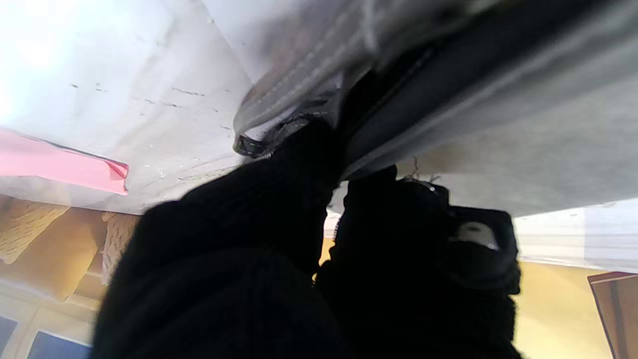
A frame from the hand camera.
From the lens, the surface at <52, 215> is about 0.71 m away.
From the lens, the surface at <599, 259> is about 0.35 m away.
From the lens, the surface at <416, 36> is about 0.07 m away.
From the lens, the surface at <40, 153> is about 0.23 m away.
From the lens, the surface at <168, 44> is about 0.10 m away.
